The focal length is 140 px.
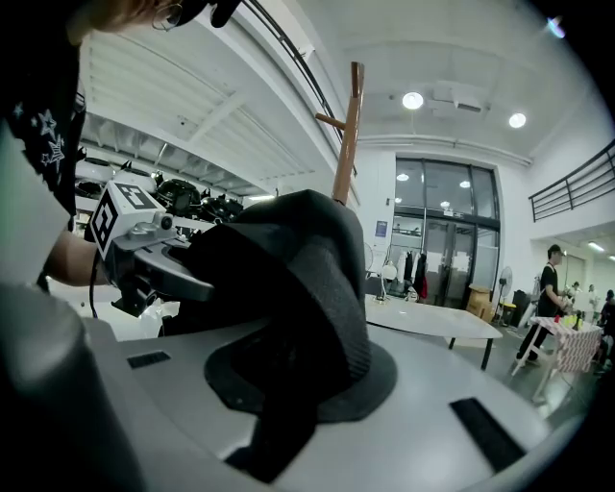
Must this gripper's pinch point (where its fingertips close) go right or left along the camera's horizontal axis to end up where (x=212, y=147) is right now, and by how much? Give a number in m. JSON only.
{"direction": "left", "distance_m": 1.693}

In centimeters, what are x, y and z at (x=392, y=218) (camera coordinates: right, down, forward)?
(241.5, -72.3, 378.2)

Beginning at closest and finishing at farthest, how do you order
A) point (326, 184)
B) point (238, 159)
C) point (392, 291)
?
point (238, 159) < point (326, 184) < point (392, 291)

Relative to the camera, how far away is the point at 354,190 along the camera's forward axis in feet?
11.221

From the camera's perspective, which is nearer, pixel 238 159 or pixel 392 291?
pixel 238 159

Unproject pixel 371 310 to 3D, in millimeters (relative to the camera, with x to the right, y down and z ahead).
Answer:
(491, 520, 1017)

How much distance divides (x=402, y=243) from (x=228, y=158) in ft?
16.039

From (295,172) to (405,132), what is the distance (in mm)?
3625

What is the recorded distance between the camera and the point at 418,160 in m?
3.666

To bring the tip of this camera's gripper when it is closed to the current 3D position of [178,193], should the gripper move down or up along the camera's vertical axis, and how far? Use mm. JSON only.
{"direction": "up", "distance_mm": 345}

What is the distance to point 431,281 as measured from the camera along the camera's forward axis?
339.3 cm

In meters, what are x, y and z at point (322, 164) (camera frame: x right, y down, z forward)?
(0.240, -1.325, 2.250)

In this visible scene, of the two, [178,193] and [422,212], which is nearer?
[178,193]

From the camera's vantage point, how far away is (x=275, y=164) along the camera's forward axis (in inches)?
106.72

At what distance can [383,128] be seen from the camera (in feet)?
11.305

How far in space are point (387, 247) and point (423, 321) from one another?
3.311m

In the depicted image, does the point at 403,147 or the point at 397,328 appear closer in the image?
the point at 397,328

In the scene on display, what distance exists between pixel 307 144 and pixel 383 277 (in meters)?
1.878

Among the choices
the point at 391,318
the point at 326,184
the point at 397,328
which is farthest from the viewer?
the point at 326,184

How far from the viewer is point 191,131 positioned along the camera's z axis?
5.046 ft

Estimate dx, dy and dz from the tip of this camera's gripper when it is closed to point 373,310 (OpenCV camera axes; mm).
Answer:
(518, 473, 918)

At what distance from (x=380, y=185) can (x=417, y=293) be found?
10.628 ft

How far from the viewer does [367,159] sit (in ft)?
13.546

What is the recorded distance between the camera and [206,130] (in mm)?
1418

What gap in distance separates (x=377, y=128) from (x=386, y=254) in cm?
388.5

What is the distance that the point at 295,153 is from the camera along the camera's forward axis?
223.1cm

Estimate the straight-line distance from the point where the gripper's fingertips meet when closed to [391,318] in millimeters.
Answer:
1110
